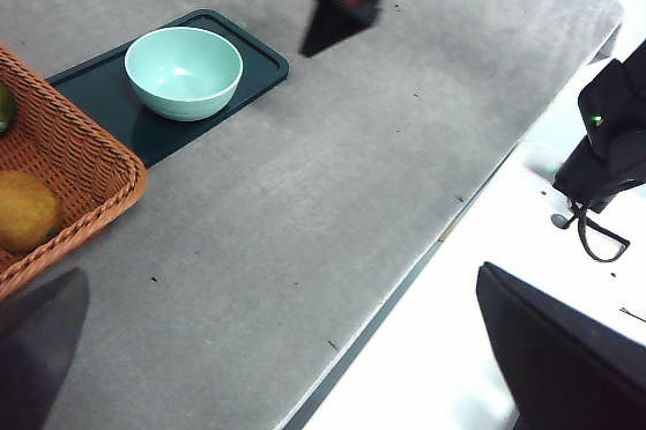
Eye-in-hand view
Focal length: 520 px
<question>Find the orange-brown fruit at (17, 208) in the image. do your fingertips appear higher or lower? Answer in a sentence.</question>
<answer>The fingertips are lower in the image.</answer>
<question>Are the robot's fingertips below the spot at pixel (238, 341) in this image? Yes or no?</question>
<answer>No.</answer>
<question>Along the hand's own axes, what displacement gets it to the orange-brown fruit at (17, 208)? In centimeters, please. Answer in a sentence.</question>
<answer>Move the gripper 20.8 cm left, 11.2 cm down and 26.3 cm forward.</answer>
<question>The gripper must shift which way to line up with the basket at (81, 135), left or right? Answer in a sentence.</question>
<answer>The lateral correction needed for the basket at (81, 135) is to the left.</answer>
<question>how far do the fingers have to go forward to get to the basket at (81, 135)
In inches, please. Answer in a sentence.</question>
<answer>The approach-axis offset between the TCP and the basket at (81, 135) is 13.2 in.</answer>
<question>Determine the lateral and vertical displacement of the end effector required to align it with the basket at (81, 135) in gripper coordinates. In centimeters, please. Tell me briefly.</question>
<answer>Shift 18.1 cm left and 7.7 cm down.</answer>
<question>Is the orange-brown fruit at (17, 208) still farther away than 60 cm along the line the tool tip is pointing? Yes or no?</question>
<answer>No.</answer>
